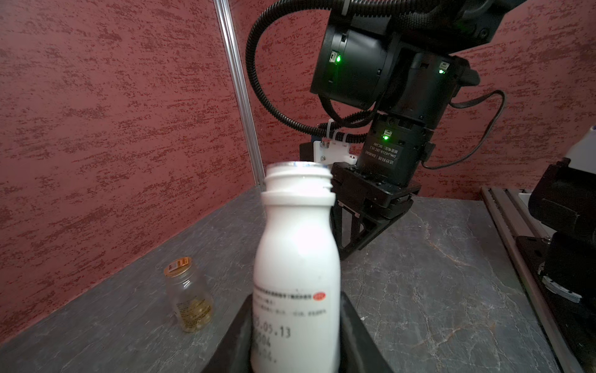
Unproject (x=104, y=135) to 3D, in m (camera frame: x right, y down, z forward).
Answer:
(-0.422, -0.104, 0.462)

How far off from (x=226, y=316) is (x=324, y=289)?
0.321 m

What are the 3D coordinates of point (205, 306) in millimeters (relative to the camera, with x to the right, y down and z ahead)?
(-135, 169, 312)

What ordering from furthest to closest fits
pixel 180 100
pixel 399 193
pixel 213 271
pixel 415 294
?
pixel 180 100 > pixel 213 271 > pixel 415 294 > pixel 399 193

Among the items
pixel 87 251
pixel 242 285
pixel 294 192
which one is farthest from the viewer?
pixel 87 251

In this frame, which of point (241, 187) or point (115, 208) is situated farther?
point (241, 187)

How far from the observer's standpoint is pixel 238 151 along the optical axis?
31.79 inches

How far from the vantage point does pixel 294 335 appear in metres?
0.066

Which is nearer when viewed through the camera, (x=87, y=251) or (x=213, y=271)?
(x=213, y=271)

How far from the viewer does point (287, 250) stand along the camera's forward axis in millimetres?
71

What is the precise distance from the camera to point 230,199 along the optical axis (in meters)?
0.784

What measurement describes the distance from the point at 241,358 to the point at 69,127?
1.892 ft

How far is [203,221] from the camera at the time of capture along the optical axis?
2.079 feet

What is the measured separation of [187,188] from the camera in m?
0.635

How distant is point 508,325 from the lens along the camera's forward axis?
0.250 metres

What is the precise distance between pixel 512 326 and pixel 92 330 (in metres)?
0.598

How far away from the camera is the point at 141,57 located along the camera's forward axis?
1.685 feet

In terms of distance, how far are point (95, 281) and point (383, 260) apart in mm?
614

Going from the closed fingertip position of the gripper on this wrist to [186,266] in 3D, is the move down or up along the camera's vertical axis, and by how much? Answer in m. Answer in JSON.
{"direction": "down", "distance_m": 0.056}

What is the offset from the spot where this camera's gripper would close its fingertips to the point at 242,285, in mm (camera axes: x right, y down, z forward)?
(-94, 117, 281)

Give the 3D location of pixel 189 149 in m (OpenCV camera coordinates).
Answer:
(-0.321, -0.102, 0.633)

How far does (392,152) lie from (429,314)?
22.3 cm

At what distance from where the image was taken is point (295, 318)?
0.066 m

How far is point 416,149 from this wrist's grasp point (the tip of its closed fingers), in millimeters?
170

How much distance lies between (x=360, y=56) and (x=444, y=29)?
0.060 m

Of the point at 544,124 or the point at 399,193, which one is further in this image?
the point at 544,124

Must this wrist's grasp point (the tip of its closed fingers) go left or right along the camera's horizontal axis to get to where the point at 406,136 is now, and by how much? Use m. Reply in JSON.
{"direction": "right", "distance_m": 0.100}
